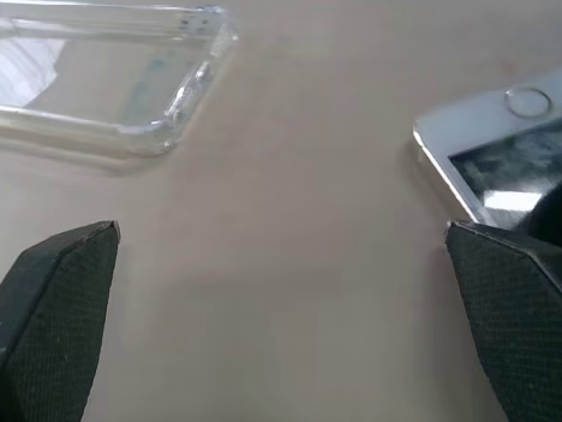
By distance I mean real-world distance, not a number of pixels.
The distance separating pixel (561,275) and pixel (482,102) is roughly 59 millimeters.
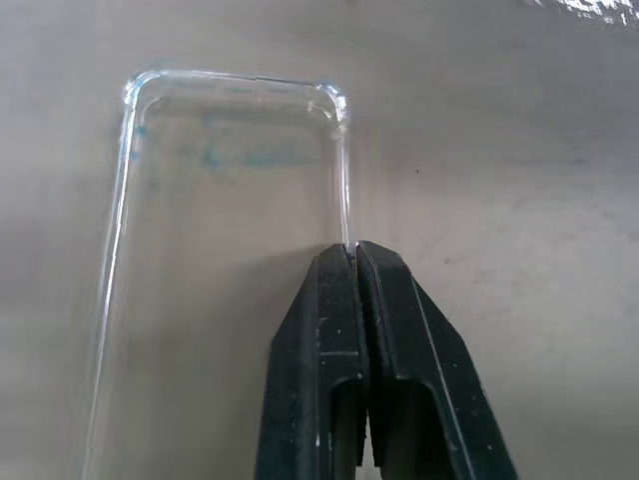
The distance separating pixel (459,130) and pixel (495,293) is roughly 49 millimeters.
